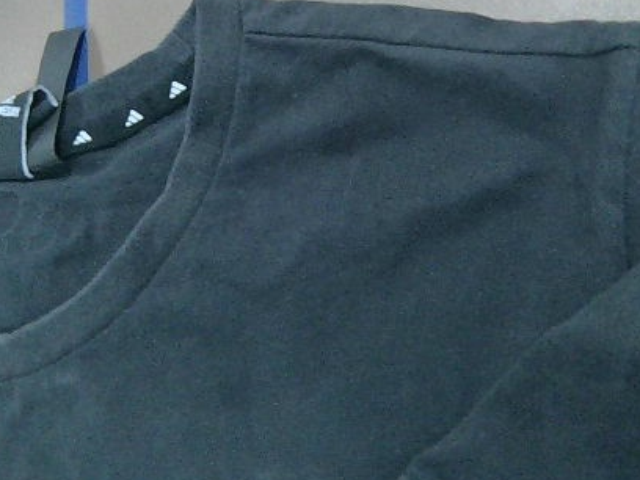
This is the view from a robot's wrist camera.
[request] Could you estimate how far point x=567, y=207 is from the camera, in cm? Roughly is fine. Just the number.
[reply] 21
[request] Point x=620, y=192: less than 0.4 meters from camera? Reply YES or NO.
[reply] YES
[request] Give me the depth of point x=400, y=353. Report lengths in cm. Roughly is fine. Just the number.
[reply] 22
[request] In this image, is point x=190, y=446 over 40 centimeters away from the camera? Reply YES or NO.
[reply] NO
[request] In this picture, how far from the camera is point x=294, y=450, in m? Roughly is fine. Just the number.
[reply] 0.22
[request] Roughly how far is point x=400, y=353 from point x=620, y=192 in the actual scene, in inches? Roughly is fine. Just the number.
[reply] 3
